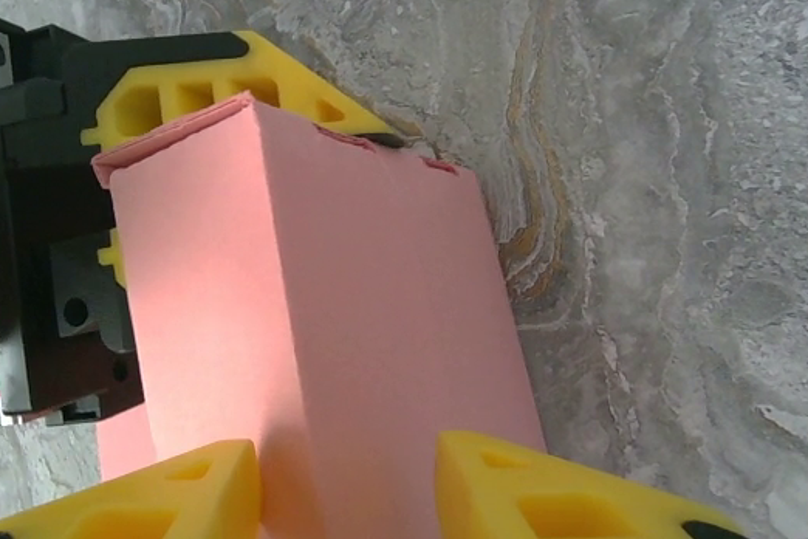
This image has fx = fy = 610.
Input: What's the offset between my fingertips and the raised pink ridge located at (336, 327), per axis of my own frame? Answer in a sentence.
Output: Shift 0.0 inches to the left, 0.6 inches up and 0.6 inches forward.
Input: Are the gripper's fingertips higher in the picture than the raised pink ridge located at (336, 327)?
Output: No.
